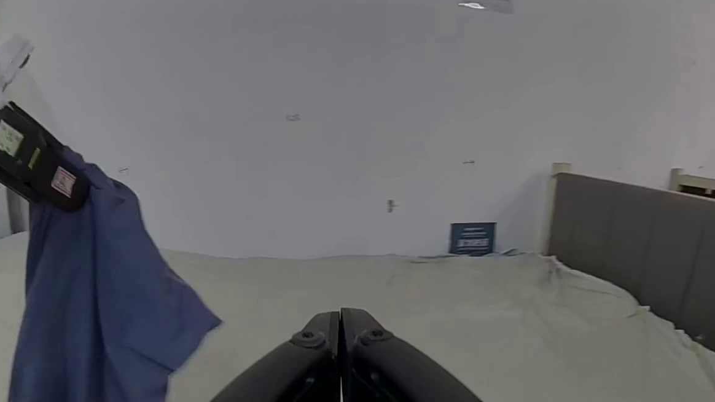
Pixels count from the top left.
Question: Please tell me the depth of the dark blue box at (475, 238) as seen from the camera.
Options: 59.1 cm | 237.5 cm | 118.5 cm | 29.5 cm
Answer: 118.5 cm

